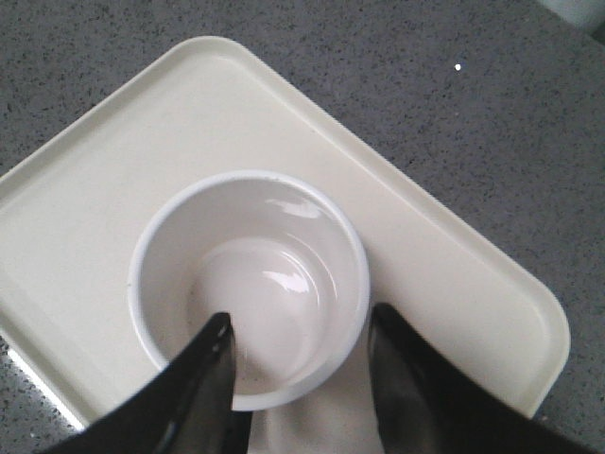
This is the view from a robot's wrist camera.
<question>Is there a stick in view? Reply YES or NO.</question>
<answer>NO</answer>
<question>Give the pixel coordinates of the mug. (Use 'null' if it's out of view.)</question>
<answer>[250, 285]</answer>
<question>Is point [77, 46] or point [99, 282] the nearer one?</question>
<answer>Point [99, 282]</answer>
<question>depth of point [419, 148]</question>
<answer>31.7 centimeters</answer>
